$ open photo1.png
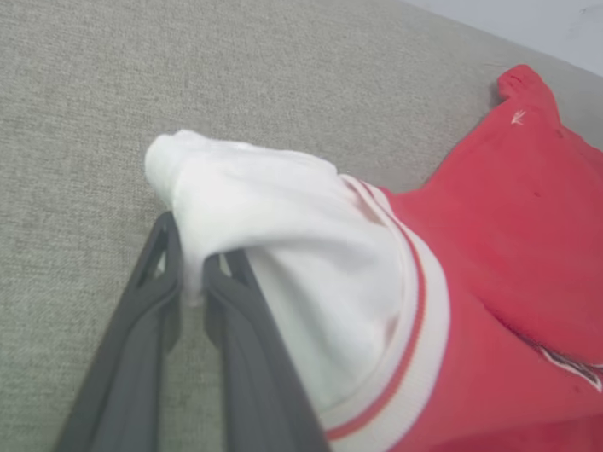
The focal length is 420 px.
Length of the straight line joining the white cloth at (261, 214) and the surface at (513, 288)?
0.158 meters.
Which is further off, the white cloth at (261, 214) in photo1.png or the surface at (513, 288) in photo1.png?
The surface at (513, 288) in photo1.png.
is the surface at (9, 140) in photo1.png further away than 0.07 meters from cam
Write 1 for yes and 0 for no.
1
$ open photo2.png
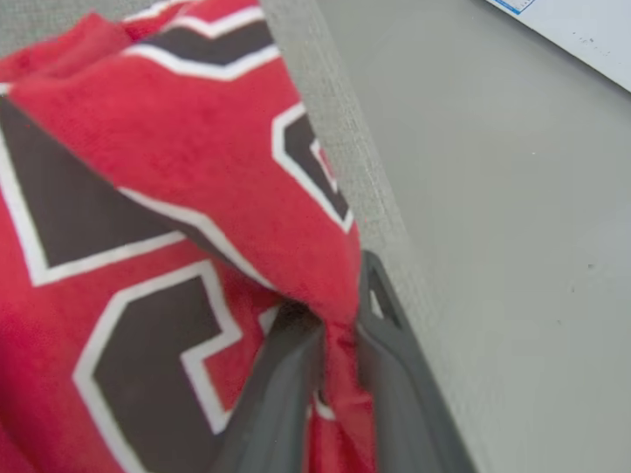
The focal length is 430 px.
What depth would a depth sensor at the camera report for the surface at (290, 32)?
0.173 meters.
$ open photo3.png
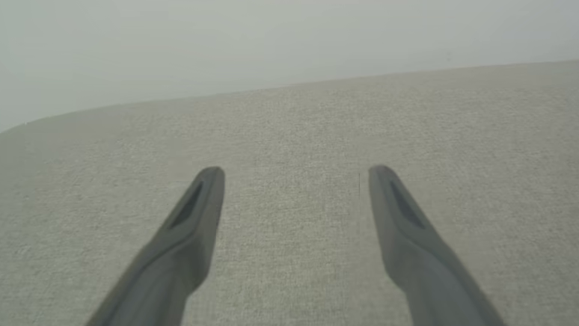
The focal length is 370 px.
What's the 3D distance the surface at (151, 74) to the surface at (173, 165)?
0.375 meters.
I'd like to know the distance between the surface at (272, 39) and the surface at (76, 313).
0.476 meters.
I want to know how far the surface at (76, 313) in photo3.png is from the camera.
0.208 meters.
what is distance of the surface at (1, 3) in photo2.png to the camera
0.136 meters.
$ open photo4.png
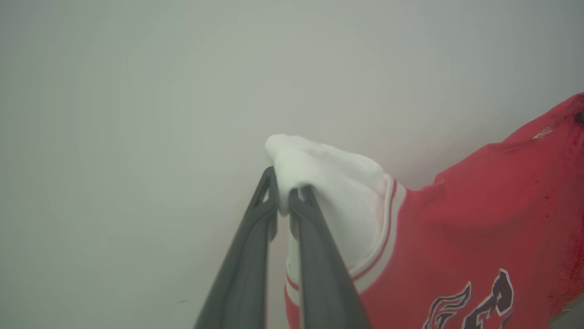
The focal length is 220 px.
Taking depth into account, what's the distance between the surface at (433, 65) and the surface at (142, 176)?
0.374 meters.
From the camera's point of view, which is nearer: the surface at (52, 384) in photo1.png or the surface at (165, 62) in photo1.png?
The surface at (52, 384) in photo1.png.
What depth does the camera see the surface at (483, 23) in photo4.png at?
0.266 meters.
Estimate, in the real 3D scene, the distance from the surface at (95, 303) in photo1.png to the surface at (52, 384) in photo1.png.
0.027 meters.
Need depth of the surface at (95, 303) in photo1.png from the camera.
0.128 meters.
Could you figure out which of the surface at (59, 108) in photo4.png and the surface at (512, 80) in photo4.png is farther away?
The surface at (512, 80) in photo4.png.
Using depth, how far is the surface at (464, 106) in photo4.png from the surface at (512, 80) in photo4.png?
0.080 meters.
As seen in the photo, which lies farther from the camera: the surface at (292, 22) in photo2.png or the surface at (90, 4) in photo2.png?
The surface at (292, 22) in photo2.png.
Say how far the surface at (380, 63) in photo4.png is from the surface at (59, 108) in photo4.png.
0.369 meters.
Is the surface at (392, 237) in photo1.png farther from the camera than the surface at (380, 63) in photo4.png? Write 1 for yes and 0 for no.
0
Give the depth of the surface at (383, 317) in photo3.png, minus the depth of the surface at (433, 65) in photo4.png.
-0.086 meters.
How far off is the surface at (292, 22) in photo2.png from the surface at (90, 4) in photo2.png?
0.074 meters.
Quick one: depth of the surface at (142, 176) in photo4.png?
0.259 meters.
